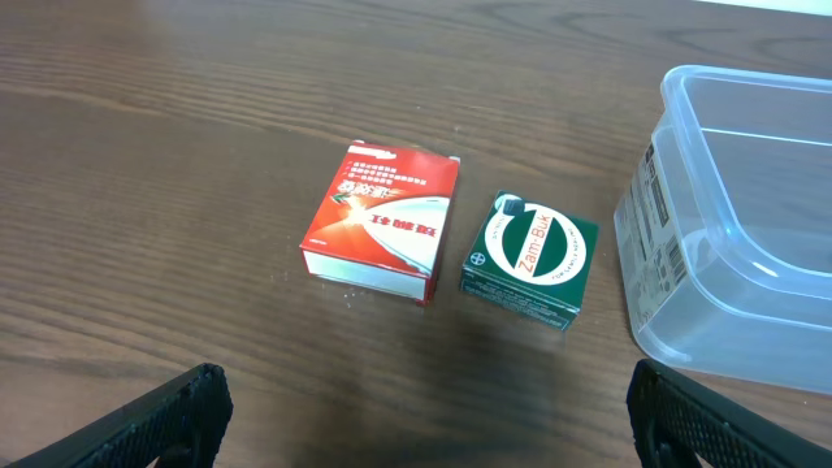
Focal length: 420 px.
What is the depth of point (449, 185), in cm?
25.0
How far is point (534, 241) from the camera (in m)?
0.232
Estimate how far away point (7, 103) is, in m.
0.324
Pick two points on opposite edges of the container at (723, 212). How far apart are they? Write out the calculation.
Real span ≈ 15.4 cm
Opposite edges: (723, 69), (723, 375)
Apparent span = 375 − 69 = 306 px
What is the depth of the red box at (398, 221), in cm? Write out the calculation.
Real span ≈ 7.0 cm
Opposite edges: (321, 202), (443, 232)
Apparent span = √((443 − 321)² + (232 − 202)²) = 126 px
Depth = focal length × real span / apparent span = 420 × 7.0 / 126 = 23.3 cm
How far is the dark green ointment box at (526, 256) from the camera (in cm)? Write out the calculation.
Real span ≈ 6.1 cm
Opposite edges: (477, 236), (585, 280)
Apparent span = √((585 − 477)² + (280 − 236)²) = 117 px
Depth = focal length × real span / apparent span = 420 × 6.1 / 117 = 21.9 cm
